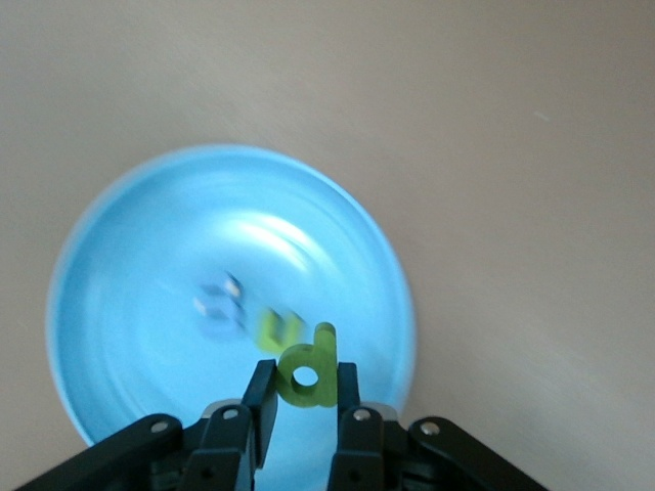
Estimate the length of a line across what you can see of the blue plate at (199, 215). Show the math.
Actual size: about 19.5 cm
Edge pixels: (48, 305), (400, 267)
Size in pixels = sqrt((400 - 48)^2 + (305 - 267)^2) = 354 px
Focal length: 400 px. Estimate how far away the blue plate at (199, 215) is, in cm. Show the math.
Depth = focal length * actual size / size in pixels = 400 * 19.5 / 354 = 22.0 cm
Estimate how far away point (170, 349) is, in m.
0.236
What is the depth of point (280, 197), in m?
0.227
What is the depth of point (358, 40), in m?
0.237
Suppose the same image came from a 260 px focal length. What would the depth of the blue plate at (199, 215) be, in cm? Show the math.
Depth = focal length * actual size / size in pixels = 260 * 19.5 / 354 = 14.3 cm
